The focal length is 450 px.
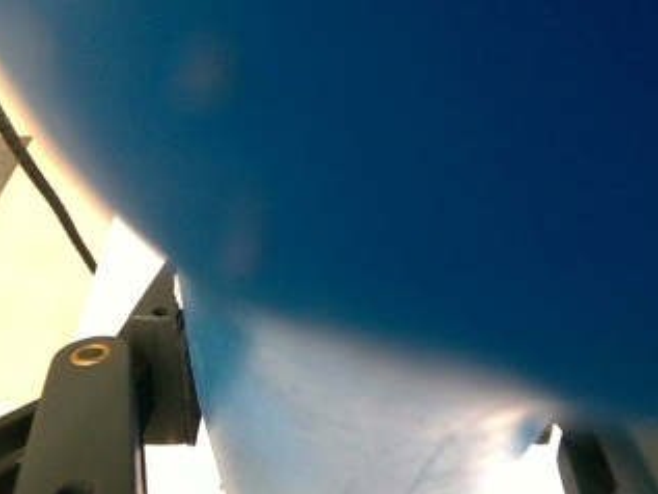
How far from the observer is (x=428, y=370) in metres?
0.06

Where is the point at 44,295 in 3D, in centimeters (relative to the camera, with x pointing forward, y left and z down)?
(122.4, 82.1, 14.1)

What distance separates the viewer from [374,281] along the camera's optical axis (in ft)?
0.17

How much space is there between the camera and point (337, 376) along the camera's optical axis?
0.204 feet

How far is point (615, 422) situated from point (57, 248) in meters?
1.55

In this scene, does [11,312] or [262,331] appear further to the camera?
[11,312]

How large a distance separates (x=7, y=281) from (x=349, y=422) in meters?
1.52

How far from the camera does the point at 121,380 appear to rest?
0.06 meters

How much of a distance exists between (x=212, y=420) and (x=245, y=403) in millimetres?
15

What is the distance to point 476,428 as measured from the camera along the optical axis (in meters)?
0.07

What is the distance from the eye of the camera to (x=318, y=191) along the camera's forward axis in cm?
4.7

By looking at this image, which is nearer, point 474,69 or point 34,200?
point 474,69

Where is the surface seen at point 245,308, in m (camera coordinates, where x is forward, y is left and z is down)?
(0.059, 0.011, 0.008)

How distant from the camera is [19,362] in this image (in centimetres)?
109.3

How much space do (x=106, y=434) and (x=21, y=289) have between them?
4.811 feet

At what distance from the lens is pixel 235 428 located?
7.6 cm

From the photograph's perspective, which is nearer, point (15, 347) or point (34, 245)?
point (15, 347)

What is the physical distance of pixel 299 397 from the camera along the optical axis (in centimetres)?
6.6

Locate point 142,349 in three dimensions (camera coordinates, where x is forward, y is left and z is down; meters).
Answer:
(0.076, 0.033, 0.018)

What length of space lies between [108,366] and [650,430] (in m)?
0.07

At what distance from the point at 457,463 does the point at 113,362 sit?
0.06 meters

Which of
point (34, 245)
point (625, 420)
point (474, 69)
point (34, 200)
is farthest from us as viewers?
point (34, 200)

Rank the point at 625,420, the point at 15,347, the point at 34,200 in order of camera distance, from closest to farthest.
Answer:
the point at 625,420
the point at 15,347
the point at 34,200
